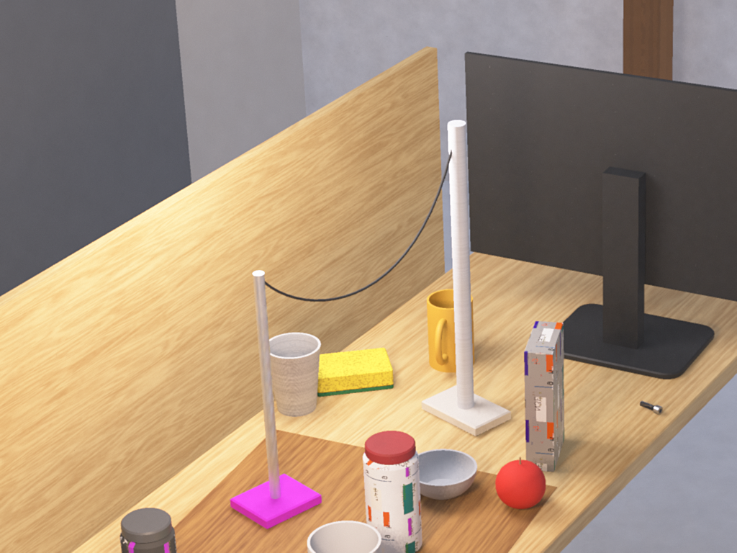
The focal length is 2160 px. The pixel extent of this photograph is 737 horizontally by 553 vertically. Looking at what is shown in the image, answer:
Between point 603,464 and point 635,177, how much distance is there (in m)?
0.42

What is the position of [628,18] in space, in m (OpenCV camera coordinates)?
(0.594, -0.589, 4.925)

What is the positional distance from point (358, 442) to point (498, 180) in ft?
1.56

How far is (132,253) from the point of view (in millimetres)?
2987

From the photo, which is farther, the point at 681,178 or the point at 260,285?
the point at 681,178

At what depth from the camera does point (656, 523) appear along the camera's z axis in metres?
4.01

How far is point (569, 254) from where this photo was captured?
3.17m

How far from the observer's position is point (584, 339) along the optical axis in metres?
3.18

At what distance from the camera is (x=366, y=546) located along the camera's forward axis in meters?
2.60

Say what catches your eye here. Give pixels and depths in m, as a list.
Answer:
- jar (393, 490): 2.642 m
- bolt (653, 407): 2.991 m

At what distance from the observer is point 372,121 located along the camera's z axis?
11.335 feet

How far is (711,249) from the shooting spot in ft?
10.00

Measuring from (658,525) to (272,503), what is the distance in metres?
1.39

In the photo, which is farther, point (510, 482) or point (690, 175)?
point (690, 175)

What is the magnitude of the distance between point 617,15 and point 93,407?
249.9 centimetres

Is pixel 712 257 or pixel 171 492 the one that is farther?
pixel 712 257

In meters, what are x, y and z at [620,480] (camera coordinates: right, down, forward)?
(0.334, 0.270, 2.858)

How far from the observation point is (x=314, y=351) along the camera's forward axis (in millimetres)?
2998
